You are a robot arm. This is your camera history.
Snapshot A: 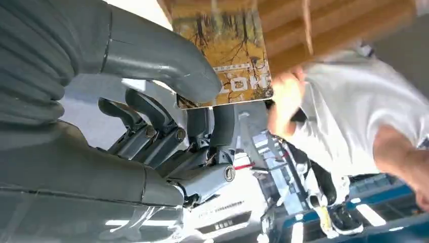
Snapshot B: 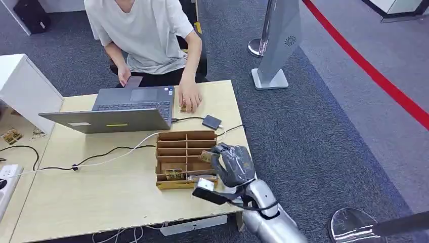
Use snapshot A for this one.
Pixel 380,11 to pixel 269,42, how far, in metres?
0.104 metres.

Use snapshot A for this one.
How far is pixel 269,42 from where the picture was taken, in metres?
0.204 metres.

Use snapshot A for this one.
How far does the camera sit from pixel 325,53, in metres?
0.215 metres.

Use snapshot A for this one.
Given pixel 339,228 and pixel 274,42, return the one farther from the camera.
Pixel 339,228.

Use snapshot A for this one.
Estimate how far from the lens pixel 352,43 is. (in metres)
0.210 metres.

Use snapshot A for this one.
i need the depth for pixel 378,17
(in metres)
0.200 metres.

